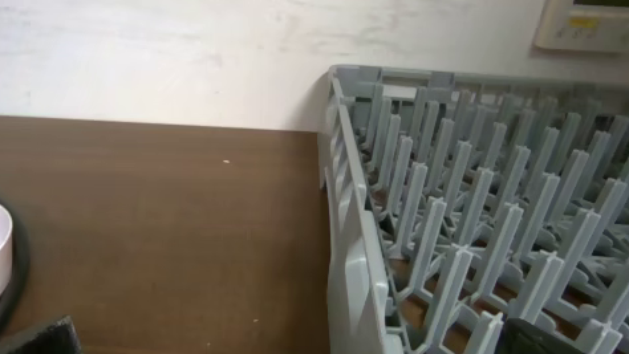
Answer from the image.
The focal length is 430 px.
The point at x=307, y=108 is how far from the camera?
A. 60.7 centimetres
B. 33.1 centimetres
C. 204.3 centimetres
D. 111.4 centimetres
A
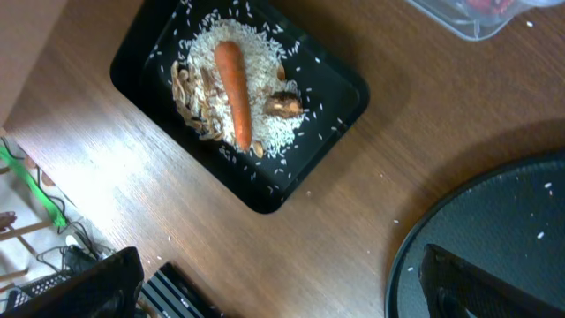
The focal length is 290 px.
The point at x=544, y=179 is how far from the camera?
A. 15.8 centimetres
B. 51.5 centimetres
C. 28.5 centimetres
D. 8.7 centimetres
C
